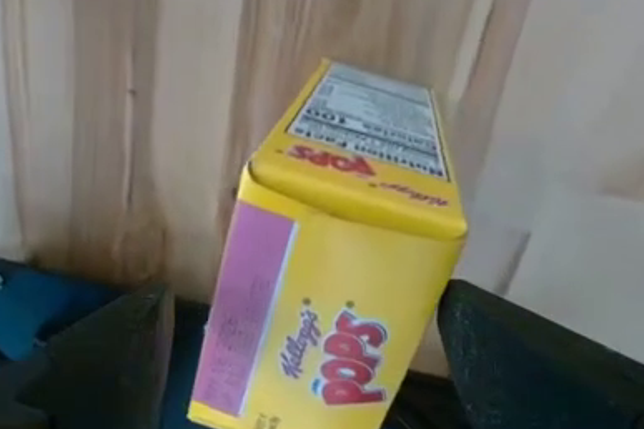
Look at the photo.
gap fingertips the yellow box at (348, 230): 1.8 centimeters.
